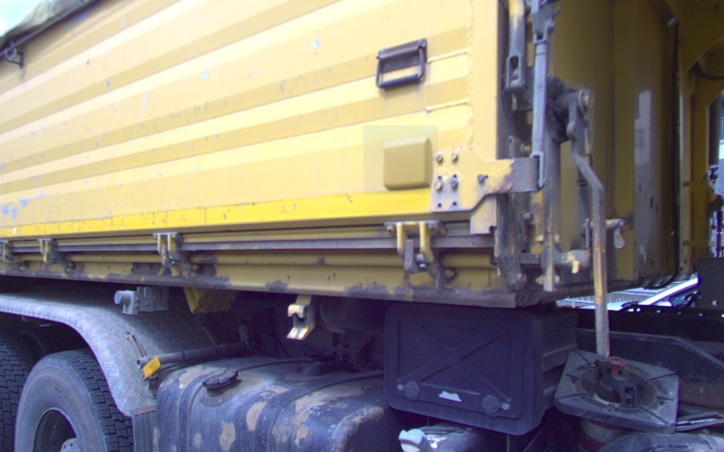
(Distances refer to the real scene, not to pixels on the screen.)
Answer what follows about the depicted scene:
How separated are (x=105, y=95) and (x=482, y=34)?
117 centimetres

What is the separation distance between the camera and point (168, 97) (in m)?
1.60

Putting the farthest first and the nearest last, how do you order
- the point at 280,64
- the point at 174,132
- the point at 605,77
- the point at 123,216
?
the point at 123,216, the point at 174,132, the point at 280,64, the point at 605,77

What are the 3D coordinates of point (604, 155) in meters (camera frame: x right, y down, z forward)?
(0.54, -0.15, 1.27)

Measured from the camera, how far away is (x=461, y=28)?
1.18 meters

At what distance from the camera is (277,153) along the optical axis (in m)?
1.53

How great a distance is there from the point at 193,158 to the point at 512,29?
1166 mm

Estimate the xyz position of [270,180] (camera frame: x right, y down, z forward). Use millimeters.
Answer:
(-309, -149, 1836)

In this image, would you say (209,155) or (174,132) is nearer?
(174,132)

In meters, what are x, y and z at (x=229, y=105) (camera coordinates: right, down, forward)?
(-0.45, -0.40, 1.85)

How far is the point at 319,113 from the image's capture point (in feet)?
5.81

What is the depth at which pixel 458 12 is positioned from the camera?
3.86 feet

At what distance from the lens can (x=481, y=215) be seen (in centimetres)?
126

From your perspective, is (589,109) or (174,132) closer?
(589,109)

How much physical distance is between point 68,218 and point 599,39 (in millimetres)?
2028

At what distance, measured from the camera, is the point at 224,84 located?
1.55m

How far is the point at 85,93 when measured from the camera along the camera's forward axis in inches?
73.3

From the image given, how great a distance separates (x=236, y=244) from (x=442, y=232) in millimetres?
579

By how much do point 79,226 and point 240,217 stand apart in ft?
3.75

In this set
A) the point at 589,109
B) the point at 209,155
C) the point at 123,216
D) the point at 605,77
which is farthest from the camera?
the point at 123,216

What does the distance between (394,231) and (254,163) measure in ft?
2.24

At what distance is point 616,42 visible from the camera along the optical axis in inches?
50.4

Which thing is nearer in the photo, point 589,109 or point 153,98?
point 589,109
